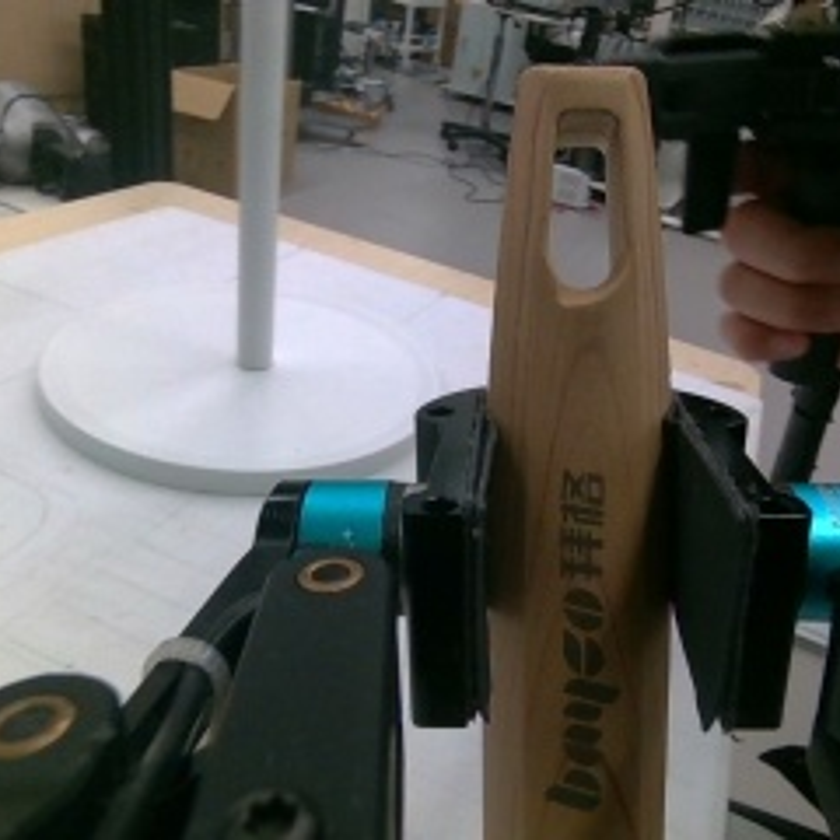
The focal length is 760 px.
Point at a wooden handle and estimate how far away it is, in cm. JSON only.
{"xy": [579, 365], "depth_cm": 8.2}
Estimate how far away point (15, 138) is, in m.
2.195
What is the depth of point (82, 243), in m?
0.538
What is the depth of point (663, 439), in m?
0.085
